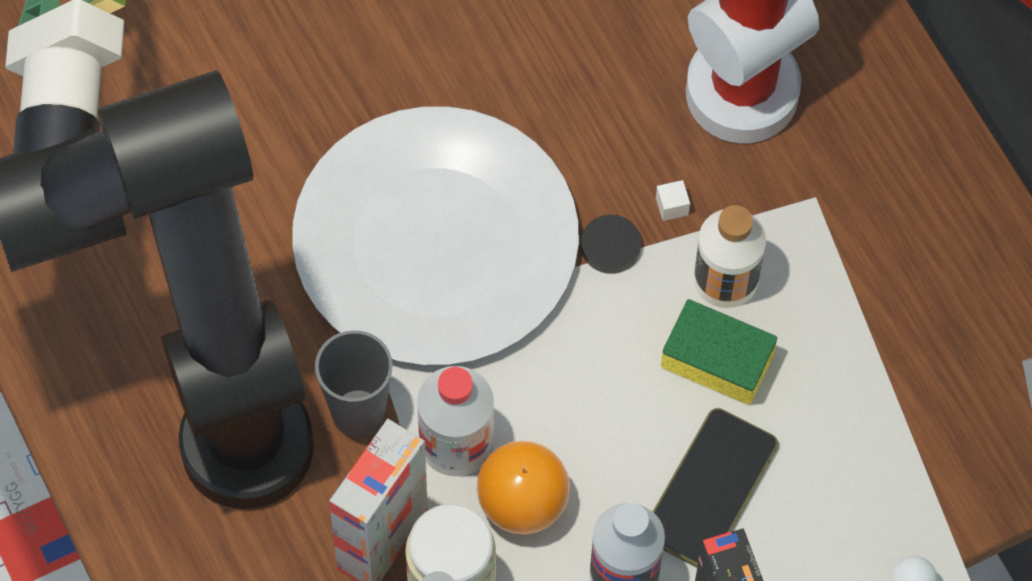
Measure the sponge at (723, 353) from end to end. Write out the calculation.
Real size ≈ 9.1 cm
Opposite edges: (672, 331), (765, 371)
Apparent size = √((765 − 672)² + (371 − 331)²) = 101 px
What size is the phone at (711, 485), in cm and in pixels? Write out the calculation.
Real size ≈ 14.3 cm
Opposite edges: (672, 554), (748, 422)
Apparent size = √((748 − 672)² + (554 − 422)²) = 152 px
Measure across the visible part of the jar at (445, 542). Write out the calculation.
Real size ≈ 7.4 cm
Opposite edges: (407, 542), (494, 542)
Apparent size = 494 − 407 = 87 px
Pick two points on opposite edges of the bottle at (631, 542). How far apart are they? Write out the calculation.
Real size ≈ 6.0 cm
Opposite edges: (592, 540), (662, 545)
Apparent size = √((662 − 592)² + (545 − 540)²) = 70 px
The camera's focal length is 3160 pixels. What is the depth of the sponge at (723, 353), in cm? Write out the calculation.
Depth = focal length × real size / apparent size = 3160 × 9.1 / 101 = 284.7 cm
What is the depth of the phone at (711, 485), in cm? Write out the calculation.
Depth = focal length × real size / apparent size = 3160 × 14.3 / 152 = 297.3 cm
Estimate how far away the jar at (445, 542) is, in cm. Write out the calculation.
Depth = focal length × real size / apparent size = 3160 × 7.4 / 87 = 268.8 cm
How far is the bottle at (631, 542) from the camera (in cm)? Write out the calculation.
Depth = focal length × real size / apparent size = 3160 × 6.0 / 70 = 270.9 cm
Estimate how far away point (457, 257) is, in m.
2.915
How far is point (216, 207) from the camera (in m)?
2.490
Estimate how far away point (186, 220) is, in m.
2.484
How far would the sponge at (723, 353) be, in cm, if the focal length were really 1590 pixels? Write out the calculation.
Depth = focal length × real size / apparent size = 1590 × 9.1 / 101 = 143.3 cm
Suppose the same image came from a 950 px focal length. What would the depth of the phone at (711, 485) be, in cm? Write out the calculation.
Depth = focal length × real size / apparent size = 950 × 14.3 / 152 = 89.4 cm
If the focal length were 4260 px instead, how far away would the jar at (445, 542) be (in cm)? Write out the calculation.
Depth = focal length × real size / apparent size = 4260 × 7.4 / 87 = 362.3 cm
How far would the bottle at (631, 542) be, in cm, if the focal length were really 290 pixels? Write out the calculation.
Depth = focal length × real size / apparent size = 290 × 6.0 / 70 = 24.9 cm
